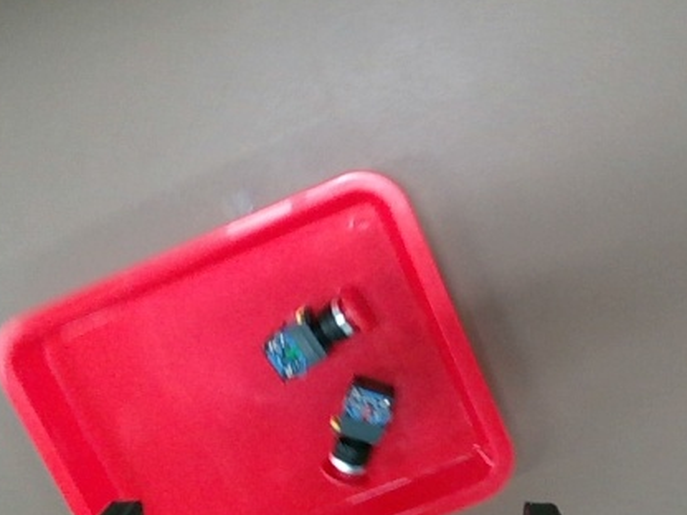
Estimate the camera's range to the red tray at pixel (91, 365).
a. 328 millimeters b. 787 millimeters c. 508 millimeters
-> c
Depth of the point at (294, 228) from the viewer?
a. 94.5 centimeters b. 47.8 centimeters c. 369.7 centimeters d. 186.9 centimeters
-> b
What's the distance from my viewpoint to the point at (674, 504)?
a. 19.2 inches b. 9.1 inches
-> a
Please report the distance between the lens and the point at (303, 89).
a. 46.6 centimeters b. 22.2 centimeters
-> a
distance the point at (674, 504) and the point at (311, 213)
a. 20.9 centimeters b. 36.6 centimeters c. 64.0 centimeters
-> b
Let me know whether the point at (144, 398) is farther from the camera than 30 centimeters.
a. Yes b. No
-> a
